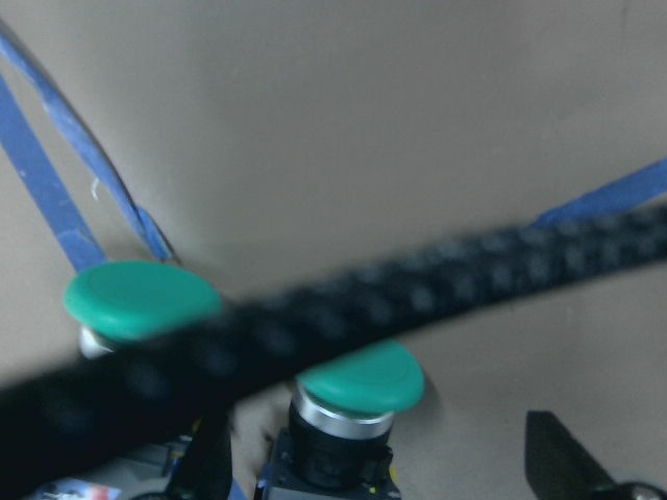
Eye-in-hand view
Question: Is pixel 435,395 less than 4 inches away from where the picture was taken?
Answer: No

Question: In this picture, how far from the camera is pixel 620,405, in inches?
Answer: About 6.6 inches

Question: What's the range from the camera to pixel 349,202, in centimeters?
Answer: About 14.9 centimeters

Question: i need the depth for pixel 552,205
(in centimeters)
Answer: About 15.1 centimeters

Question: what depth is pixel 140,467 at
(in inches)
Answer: About 5.0 inches

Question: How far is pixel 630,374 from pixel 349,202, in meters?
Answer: About 0.113 meters

